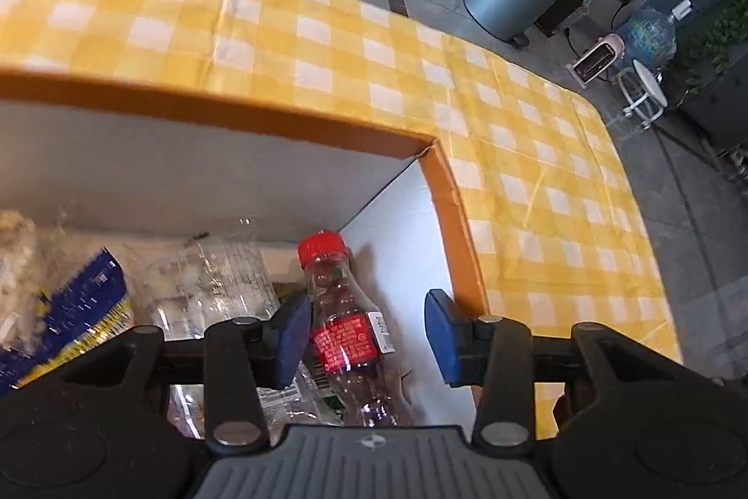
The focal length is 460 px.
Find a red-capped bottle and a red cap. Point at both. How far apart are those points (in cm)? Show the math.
Red-capped bottle: pixel (351, 337), depth ≈ 17.1 cm
Red cap: pixel (324, 243), depth ≈ 19.8 cm
Difference across the image ≈ 3.6 cm
Depth difference = 19.8 - 17.1 = 2.7 cm
Distance = √(difference across the image² + depth difference²) = √(3.6² + 2.7²) = 4.5 cm
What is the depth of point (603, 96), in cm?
178.8
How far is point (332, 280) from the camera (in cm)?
18.9
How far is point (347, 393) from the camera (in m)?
0.165
